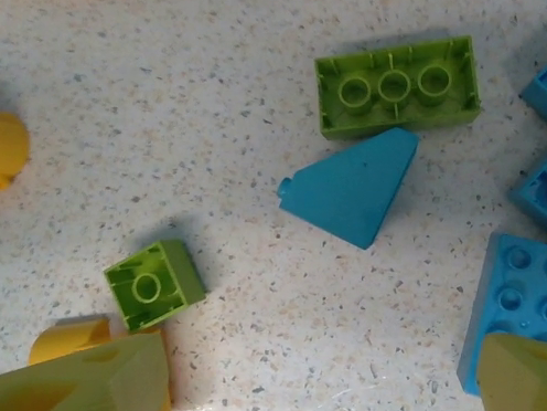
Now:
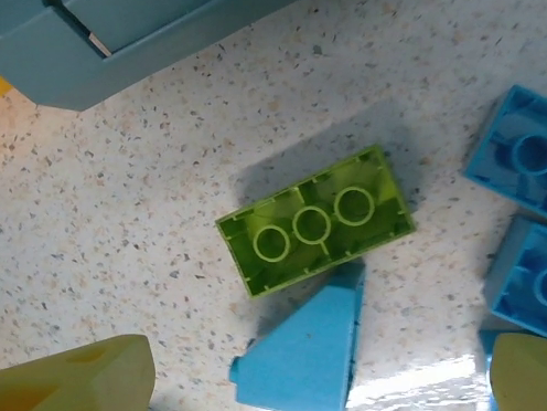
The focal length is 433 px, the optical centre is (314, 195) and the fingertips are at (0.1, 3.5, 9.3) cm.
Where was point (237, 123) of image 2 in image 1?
[349, 5]
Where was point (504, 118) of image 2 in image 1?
out of view
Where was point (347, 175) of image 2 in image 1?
[437, 54]
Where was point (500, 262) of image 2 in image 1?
[530, 175]
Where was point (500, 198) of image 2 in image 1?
[545, 126]
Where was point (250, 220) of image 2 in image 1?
[344, 68]
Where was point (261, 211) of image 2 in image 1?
[356, 62]
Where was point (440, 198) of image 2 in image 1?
[496, 113]
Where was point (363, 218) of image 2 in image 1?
[439, 92]
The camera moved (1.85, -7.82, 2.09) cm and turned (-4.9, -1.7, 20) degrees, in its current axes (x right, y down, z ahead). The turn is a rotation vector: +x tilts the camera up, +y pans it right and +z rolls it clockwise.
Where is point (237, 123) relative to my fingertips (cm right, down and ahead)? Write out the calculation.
Same point in image 1: (349, 5)
Lens distortion: small
Without the rotation = (349, 5) rotated by (4.9, 1.7, -20) degrees = (287, -43)
Parallax in y = -43 - 123 = -166 px
Pixels from centre = -43 - 195 = -238 px
Depth = (focal length * move down - pixels from centre * move ahead) / parallax = (433 * (-7.82) - (-238) * 2.09) / (-166) = (-3386.06 - (-497.42)) / (-166) = -2888.64 / (-166) = 17.4 cm
Right of the camera = (x - centre x) * depth / focal length = (237 - 314) * 17.4 / 433 = -3.1 cm
Down from the camera = (y - centre y) * depth / focal length = (123 - 195) * 17.4 / 433 = -2.9 cm
Offset = (right, down, depth) - fingertips = (-3.1, -2.9, 17.4) - (0.1, 3.5, 9.3) = (-3.2, -6.4, 8.1) cm
Would closing now pinch that exact spot? no
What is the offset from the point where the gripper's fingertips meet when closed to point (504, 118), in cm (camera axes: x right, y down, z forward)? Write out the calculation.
Same point in image 1: out of view, so can't triangulate
Estimated depth ≈ 14.1 cm
Right of the camera = (x - centre x) * depth / focal length = (504 - 314) * 14.1 / 433 = 6.2 cm
Down from the camera = (y - centre y) * depth / focal length = (118 - 195) * 14.1 / 433 = -2.5 cm
Offset = (right, down, depth) - fingertips = (6.2, -2.5, 14.1) - (0.1, 3.5, 9.3) = (6.1, -6.0, 4.8) cm
Would closing now pinch that exact spot? no
